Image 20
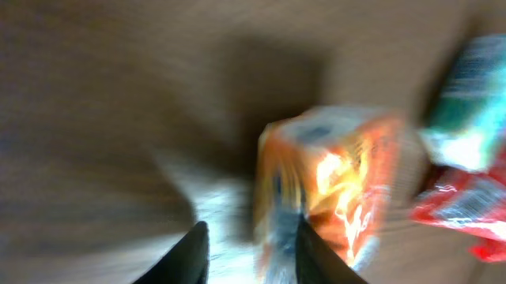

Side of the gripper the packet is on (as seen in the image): right
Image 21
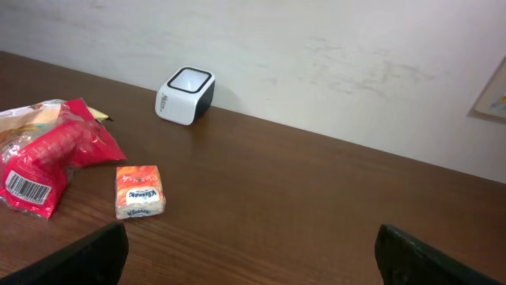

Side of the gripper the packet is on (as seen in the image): left
